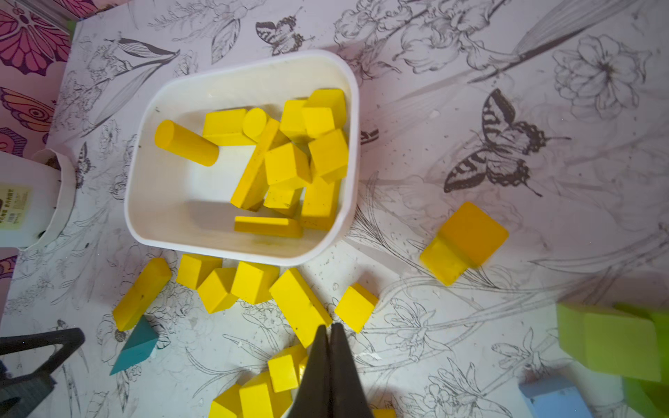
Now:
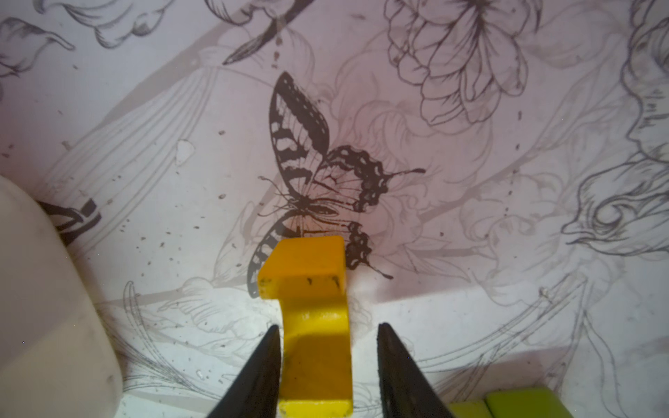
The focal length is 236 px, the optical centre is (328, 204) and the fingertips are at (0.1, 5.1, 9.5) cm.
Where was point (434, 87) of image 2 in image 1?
[580, 101]
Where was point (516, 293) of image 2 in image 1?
[639, 223]
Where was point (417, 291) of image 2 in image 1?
[559, 208]
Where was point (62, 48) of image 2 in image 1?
[396, 72]
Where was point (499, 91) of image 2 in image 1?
[620, 106]
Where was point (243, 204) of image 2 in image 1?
[456, 141]
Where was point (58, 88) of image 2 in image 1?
[386, 85]
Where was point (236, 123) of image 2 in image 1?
[465, 106]
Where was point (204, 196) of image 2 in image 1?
[436, 135]
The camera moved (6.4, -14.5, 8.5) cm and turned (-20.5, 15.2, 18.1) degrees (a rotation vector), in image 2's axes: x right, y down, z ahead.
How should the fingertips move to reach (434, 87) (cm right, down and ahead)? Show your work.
Same point in image 1: (580, 101)
Lens distortion: small
Without the rotation = (580, 101) rotated by (20.5, -15.2, -18.1) degrees = (468, -59)
Shift in y = -59 - 87 = -146 px
Pixels from centre = -59 - 204 = -263 px
Depth = (focal length * move down - pixels from centre * move ahead) / shift = (236 * (-14.5) - (-263) * 8.5) / (-146) = (-3422 - (-2235.5)) / (-146) = -1186.5 / (-146) = 8.1 cm
Right of the camera ≈ 3.7 cm
Down from the camera ≈ -3.8 cm
Offset = (right, down, depth) - fingertips = (3.7, -3.8, 8.1) - (0.1, 5.1, 9.5) = (3.6, -8.9, -1.4) cm
Between the fingers? no
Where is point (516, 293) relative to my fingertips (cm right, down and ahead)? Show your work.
Same point in image 1: (639, 223)
Lens distortion: small
Without the rotation = (639, 223) rotated by (20.5, -15.2, -18.1) degrees = (510, 69)
Shift in y = 69 - 293 = -224 px
Pixels from centre = 69 - 204 = -135 px
Depth = (focal length * move down - pixels from centre * move ahead) / shift = (236 * (-14.5) - (-135) * 8.5) / (-224) = (-3422 - (-1147.5)) / (-224) = -2274.5 / (-224) = 10.2 cm
Right of the camera ≈ 8.2 cm
Down from the camera ≈ 3.5 cm
Offset = (right, down, depth) - fingertips = (8.2, 3.5, 10.2) - (0.1, 5.1, 9.5) = (8.1, -1.6, 0.7) cm
Between the fingers? no
